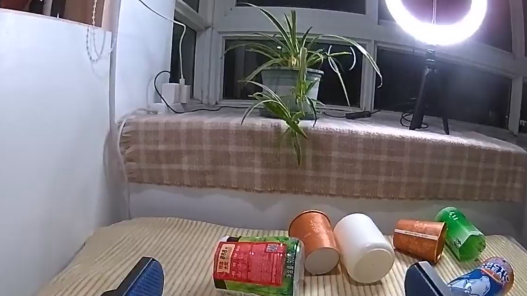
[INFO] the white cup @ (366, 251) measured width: 6.8 cm
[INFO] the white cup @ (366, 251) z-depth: 37.2 cm
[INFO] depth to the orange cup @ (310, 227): 43.1 cm
